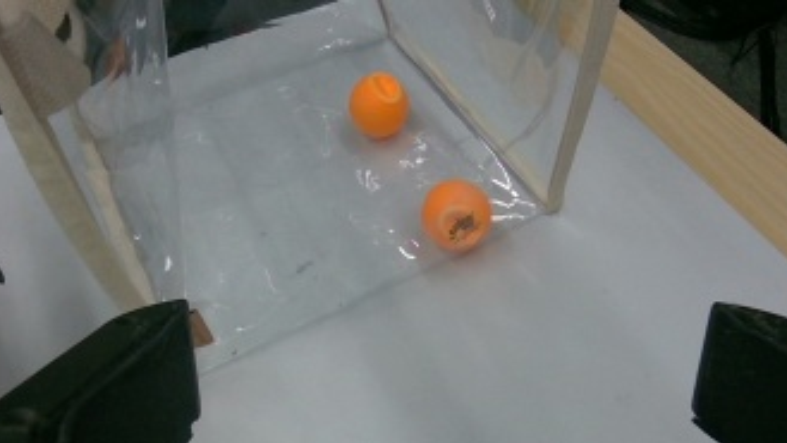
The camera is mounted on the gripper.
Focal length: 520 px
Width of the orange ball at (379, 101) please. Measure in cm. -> Best guess: 3.9 cm.
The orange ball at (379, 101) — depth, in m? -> I'd say 0.343 m.
